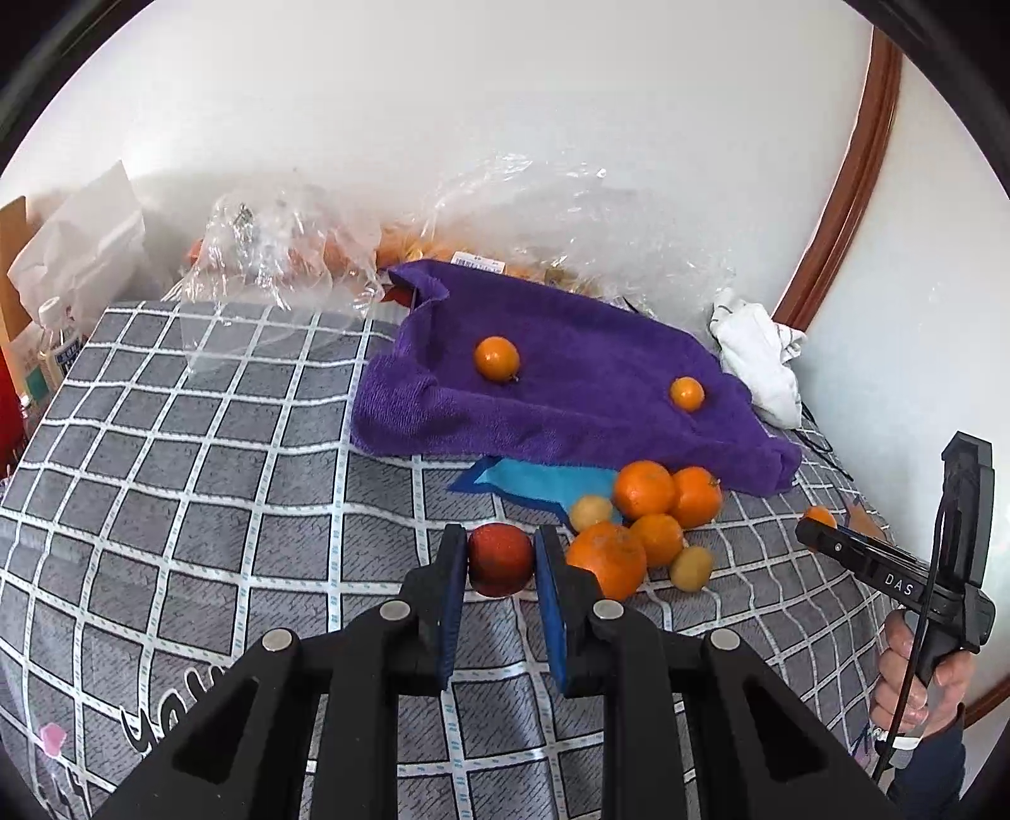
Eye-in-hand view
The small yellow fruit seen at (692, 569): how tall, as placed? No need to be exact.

2 centimetres

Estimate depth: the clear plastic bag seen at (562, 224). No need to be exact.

42 centimetres

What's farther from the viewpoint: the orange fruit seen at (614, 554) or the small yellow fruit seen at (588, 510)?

the small yellow fruit

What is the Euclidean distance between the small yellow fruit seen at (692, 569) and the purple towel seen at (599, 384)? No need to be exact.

18 centimetres

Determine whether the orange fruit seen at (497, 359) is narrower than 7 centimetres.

yes

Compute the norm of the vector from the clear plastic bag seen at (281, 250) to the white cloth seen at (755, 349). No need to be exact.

54 centimetres

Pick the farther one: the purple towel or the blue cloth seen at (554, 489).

the purple towel

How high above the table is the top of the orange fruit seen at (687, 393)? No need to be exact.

3 centimetres

